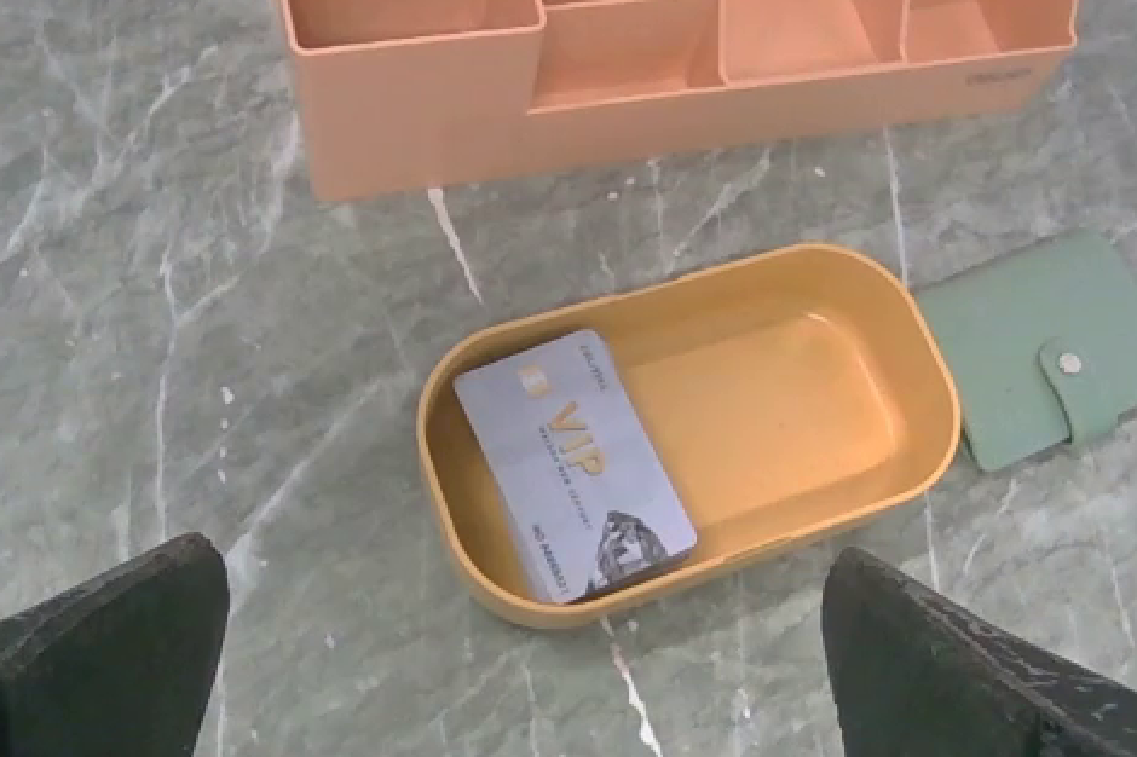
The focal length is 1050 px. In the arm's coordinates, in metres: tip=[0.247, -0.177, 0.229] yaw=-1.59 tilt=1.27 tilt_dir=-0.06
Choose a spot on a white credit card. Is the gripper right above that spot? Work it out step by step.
White credit card: at (598, 518)
Going straight down, the gripper lands at: (440, 731)
Gap right in the picture ≈ 0.047 m
Gap up in the picture ≈ 0.066 m
Picture right, in the arm's axes = (cos(yaw), sin(yaw)) = (cos(-1.59), sin(-1.59)) = (-0.019, -1.000)
Picture up, in the arm's axes = (-sin(yaw), cos(yaw)) = (1.000, -0.019)
Move = gap right · picture right + gap up · picture up = 0.047 · (-0.019, -1.000) + 0.066 · (1.000, -0.019) = (0.065, -0.048) m
Goal = tip + move = (0.247, -0.177) + (0.065, -0.048) = (0.312, -0.225) m
Distance to move = √(0.065² + (-0.048)²) = 0.081 m
Lined up (within 0.02 m)? 0.081 ≥ 0.02, so no
